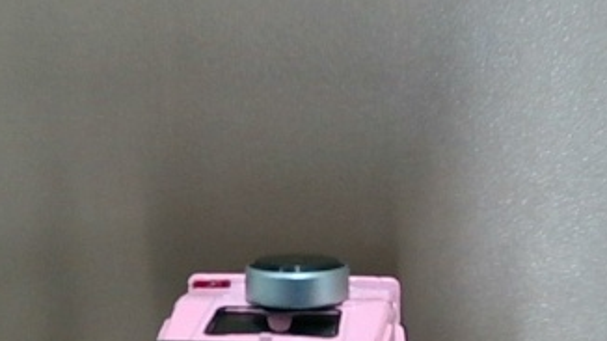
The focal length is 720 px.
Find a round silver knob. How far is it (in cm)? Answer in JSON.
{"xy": [296, 282], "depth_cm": 14.1}
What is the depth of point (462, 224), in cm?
17.5
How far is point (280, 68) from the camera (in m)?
0.176
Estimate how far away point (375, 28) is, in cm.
17.3
